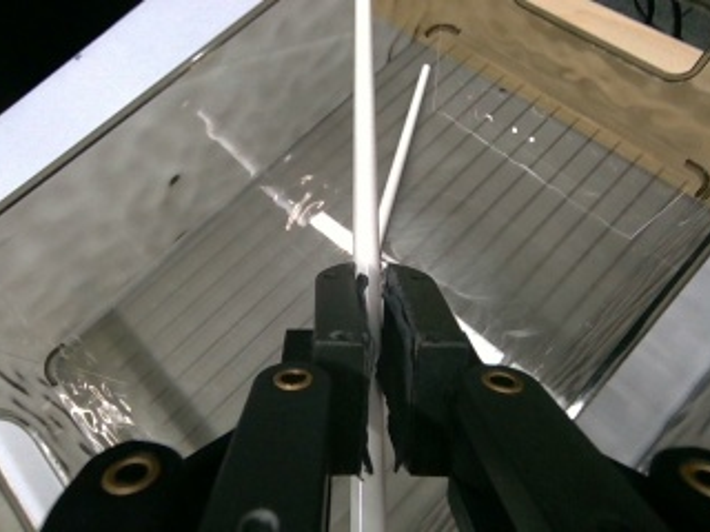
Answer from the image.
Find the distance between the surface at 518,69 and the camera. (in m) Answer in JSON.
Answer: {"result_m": 0.23}
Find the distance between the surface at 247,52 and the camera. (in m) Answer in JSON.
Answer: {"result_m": 0.17}
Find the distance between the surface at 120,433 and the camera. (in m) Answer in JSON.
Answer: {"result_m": 0.19}
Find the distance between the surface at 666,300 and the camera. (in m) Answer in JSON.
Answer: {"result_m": 0.12}
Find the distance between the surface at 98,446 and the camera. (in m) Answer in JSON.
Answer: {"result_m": 0.19}
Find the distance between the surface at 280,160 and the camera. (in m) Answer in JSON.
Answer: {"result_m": 0.23}
